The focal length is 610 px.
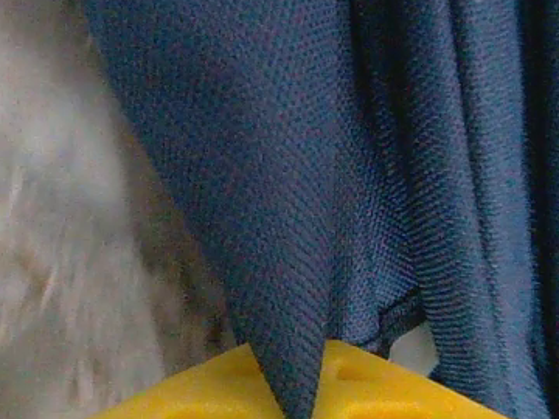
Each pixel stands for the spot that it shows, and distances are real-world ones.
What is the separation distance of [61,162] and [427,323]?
0.077m

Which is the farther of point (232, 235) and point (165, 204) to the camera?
point (165, 204)

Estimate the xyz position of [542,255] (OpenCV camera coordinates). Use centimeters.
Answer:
(6.3, 1.1, 14.8)

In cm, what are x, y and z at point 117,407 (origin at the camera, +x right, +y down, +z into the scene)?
(-1.9, 2.3, 7.3)

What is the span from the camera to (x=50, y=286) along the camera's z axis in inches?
3.72

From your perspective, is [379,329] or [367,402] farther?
[379,329]

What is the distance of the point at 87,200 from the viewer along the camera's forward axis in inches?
3.81

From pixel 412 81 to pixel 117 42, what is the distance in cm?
5.6

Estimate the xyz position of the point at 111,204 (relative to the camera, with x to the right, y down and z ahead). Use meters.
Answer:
(-0.027, -0.001, 0.099)

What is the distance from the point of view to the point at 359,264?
0.382ft

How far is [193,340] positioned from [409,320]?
43 millimetres

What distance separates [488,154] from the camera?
0.122 meters

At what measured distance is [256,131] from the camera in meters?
0.076

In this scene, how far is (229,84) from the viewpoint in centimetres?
7.6

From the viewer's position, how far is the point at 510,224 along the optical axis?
133mm

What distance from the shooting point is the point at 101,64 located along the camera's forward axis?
95 mm

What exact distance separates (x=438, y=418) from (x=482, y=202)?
61 millimetres

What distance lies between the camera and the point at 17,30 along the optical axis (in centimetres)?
8.6

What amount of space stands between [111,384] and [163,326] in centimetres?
1.3

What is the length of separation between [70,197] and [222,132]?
32 millimetres
